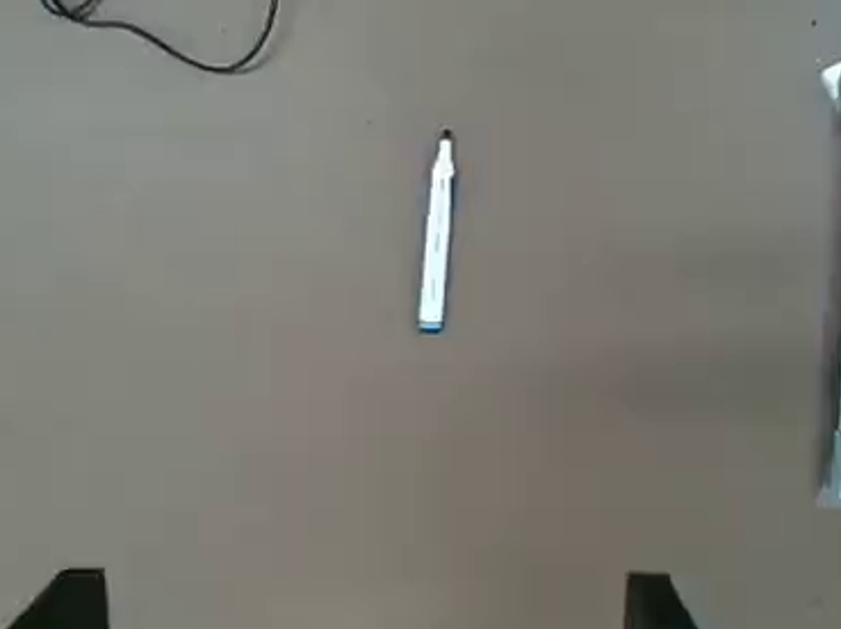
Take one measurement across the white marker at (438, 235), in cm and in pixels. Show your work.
True span ≈ 13.7 cm
Edges: (430, 334), (447, 131)
Apparent span = √((447 − 430)² + (334 − 131)²) = 204 px
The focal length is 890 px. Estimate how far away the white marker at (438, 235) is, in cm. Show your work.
Depth = focal length × true span / apparent span = 890 × 13.7 / 204 = 59.8 cm
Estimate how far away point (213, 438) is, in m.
0.630
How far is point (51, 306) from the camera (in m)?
0.623
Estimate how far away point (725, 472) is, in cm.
61.9
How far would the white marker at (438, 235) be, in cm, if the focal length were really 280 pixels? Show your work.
Depth = focal length × true span / apparent span = 280 × 13.7 / 204 = 18.8 cm
